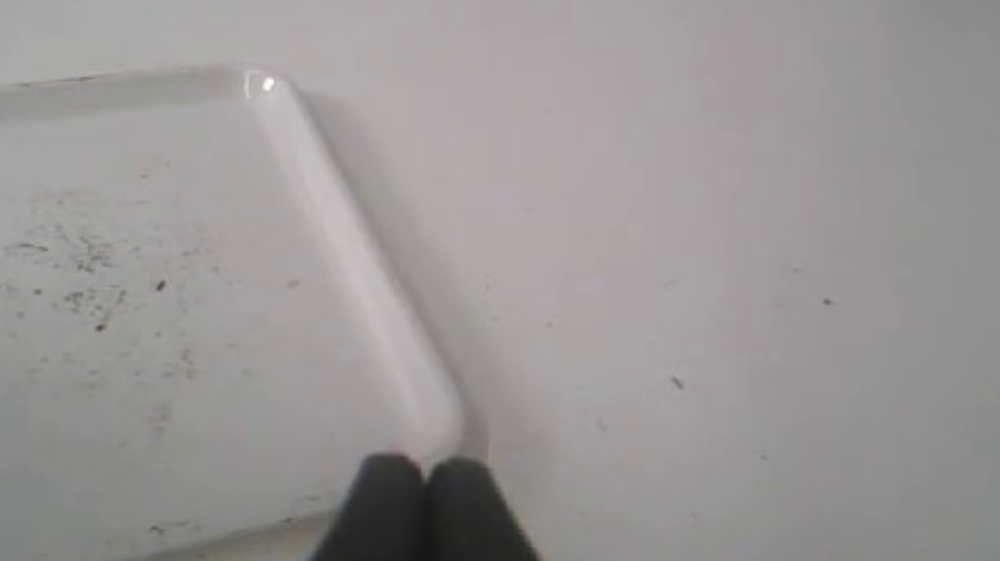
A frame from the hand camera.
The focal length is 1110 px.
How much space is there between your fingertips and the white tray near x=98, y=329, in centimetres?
roughly 28 cm

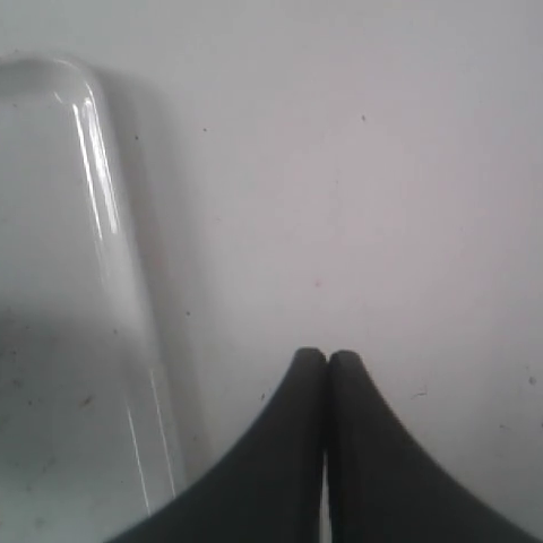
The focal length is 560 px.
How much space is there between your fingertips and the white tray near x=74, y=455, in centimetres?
roughly 15 cm

